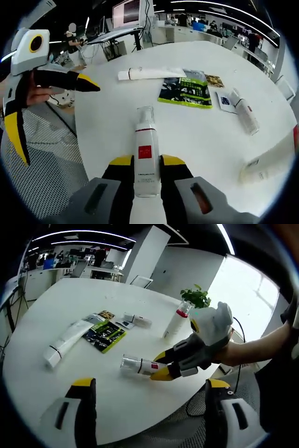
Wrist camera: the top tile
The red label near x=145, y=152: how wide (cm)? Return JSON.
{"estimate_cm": 1.5}
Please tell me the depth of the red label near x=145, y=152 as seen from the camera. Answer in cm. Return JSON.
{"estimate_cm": 10.5}
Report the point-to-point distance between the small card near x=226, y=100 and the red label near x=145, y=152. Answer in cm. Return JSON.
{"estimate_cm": 21.8}
